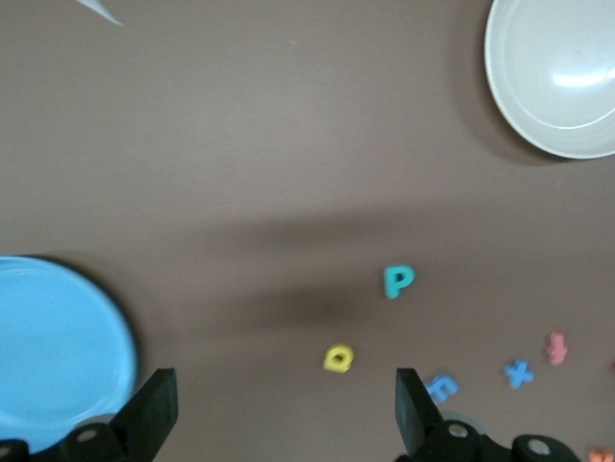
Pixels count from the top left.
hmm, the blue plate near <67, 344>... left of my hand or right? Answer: left
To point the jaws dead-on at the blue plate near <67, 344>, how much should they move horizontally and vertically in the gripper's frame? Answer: left 22.2 cm, then down 5.8 cm
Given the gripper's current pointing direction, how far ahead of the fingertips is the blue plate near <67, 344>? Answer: approx. 18.3 cm
